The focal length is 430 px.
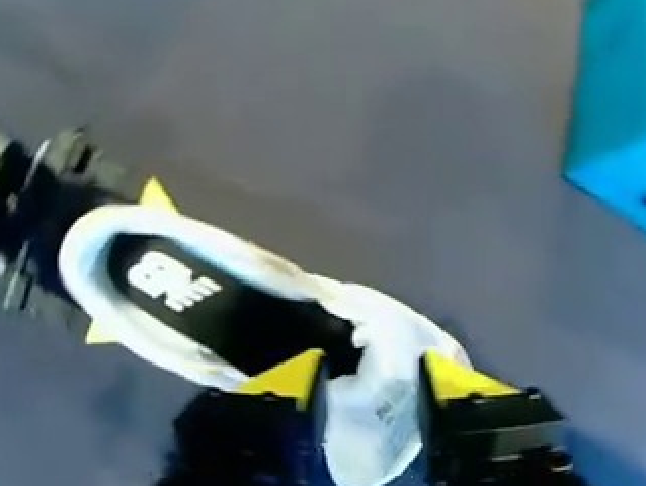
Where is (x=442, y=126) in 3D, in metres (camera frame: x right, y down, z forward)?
(0.109, -0.106, 0.369)

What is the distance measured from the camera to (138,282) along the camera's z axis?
271 mm

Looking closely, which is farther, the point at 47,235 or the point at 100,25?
the point at 100,25

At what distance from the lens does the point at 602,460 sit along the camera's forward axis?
358 millimetres

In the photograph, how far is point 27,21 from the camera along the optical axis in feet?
1.01

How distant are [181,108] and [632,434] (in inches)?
23.19

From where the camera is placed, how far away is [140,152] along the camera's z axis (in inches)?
12.55

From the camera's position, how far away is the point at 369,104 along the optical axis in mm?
359

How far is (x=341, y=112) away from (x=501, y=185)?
0.16 meters

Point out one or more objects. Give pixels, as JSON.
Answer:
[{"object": "raised white tongue", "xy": [377, 434]}]

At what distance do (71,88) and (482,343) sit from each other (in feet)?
1.40

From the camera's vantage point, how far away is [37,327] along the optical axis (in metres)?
0.29

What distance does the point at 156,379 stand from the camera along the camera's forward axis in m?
0.30

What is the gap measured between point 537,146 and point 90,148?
402 mm

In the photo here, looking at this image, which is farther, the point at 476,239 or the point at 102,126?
the point at 476,239

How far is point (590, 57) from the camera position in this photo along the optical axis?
391 millimetres

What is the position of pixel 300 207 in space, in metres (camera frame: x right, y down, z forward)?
(-0.018, -0.028, 0.337)

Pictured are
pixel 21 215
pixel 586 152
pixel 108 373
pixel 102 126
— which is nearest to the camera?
pixel 21 215
